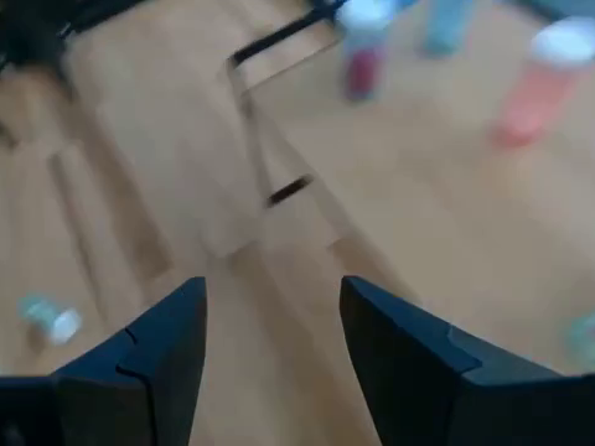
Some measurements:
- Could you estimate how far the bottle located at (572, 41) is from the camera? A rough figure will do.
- around 18 centimeters
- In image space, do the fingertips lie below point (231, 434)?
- no
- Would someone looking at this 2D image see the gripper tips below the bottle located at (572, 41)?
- yes
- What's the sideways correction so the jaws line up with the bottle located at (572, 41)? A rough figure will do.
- right by 14 centimeters
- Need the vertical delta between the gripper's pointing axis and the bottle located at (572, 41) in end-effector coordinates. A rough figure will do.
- up by 7 centimeters
